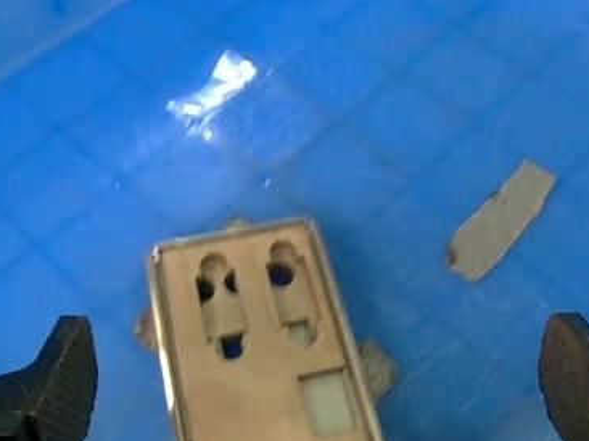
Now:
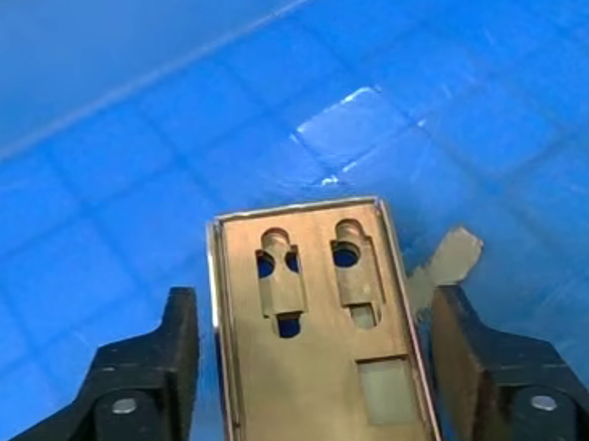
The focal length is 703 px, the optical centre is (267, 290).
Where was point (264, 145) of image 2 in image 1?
[56, 162]
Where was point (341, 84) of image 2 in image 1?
[131, 95]
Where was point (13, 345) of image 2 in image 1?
out of view
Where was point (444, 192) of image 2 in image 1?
[224, 187]
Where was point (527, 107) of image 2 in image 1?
[297, 99]
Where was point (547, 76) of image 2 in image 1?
[316, 69]
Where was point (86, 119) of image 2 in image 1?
out of view
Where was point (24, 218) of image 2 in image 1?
out of view
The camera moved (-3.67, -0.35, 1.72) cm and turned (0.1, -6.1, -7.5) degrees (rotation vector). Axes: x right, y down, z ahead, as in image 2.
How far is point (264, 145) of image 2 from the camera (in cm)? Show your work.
In image 1: (56, 162)
Lens distortion: small
With the camera's turn undone = (56, 162) rotated by (-0.1, 6.1, 7.5) degrees = (153, 145)
Disparity in x = 153 - 264 = -111 px
Pixels from centre = 153 - 267 = -114 px
Depth = (focal length · move right - pixels from centre · move ahead) / disparity = (703 · (-3.67) - (-114) · 1.72) / (-111) = (-2580.01 - (-196.08)) / (-111) = -2383.93 / (-111) = 21.5 cm
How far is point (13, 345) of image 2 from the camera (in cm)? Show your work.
In image 1: out of view, so can't triangulate
Depth ≈ 18.3 cm
